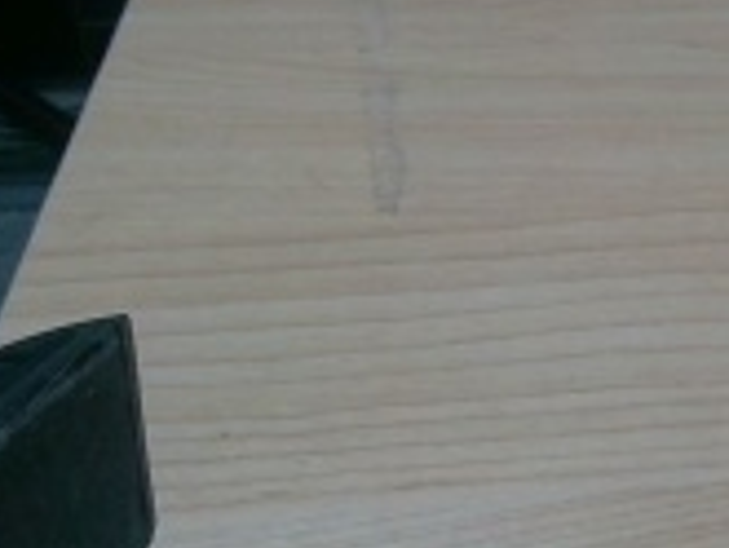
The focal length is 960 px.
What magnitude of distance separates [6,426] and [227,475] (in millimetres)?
101

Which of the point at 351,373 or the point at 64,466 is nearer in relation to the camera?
the point at 64,466

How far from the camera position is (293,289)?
0.21m

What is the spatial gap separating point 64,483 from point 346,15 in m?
0.28

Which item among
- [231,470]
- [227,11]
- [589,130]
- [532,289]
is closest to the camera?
[231,470]

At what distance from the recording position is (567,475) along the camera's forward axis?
164 millimetres

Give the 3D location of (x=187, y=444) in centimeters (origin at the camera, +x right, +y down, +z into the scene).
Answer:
(-3.1, 3.1, 17.8)

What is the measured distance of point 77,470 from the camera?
8.0cm

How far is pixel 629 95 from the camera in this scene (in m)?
0.28

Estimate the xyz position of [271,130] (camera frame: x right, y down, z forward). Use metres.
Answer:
(-0.024, -0.039, 0.270)

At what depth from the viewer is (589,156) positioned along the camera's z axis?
0.25 metres

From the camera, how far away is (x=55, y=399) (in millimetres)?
78

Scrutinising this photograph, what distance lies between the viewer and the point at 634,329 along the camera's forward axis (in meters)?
0.19

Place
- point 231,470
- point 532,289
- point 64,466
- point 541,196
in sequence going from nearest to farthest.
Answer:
point 64,466 → point 231,470 → point 532,289 → point 541,196

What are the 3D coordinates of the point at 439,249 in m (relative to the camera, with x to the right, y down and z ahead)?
(0.018, -0.005, 0.221)

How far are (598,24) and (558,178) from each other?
0.10 meters

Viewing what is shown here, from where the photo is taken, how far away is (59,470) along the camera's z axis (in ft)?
0.26

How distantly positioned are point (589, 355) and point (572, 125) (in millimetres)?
98

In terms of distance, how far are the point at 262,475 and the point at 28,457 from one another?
9.9 cm

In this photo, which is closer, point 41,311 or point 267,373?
point 267,373

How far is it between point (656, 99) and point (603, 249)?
0.08m

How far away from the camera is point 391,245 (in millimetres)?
224

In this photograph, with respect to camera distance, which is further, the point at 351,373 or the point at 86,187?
the point at 86,187
